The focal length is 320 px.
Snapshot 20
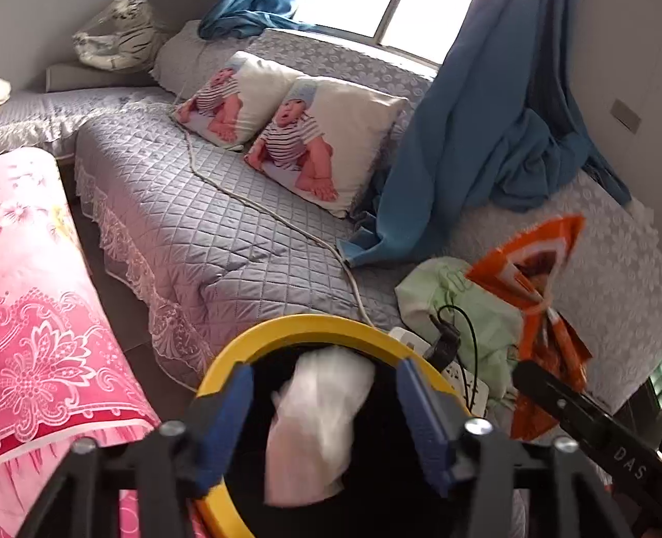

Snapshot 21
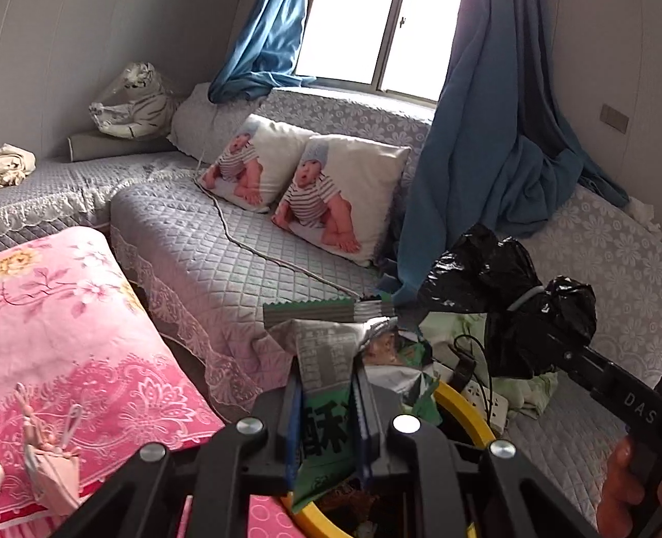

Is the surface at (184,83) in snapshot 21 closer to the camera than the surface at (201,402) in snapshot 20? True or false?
false

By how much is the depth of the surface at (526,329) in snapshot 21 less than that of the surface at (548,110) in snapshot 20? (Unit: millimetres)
600 millimetres

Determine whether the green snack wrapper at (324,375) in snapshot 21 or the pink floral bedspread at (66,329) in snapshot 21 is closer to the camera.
the green snack wrapper

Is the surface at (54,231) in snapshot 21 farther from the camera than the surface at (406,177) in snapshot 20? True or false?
true

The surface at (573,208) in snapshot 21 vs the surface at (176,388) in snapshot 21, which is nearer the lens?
the surface at (176,388) in snapshot 21

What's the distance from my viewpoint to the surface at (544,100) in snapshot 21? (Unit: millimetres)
785 millimetres

